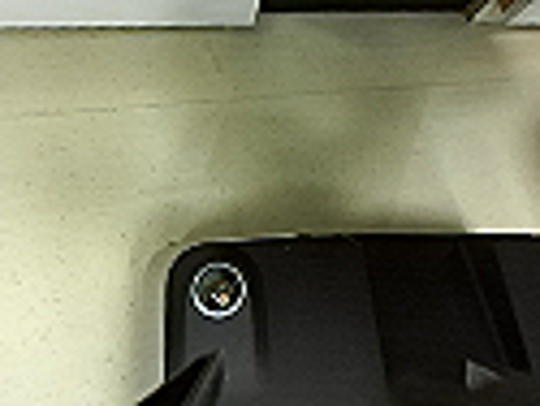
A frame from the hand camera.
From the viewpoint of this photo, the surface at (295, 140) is 84 centimetres away.
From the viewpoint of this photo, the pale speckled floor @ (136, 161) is 76 centimetres away.
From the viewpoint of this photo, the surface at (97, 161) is 75 centimetres away.
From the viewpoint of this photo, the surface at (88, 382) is 65 centimetres away.
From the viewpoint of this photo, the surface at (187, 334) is 40 centimetres away.
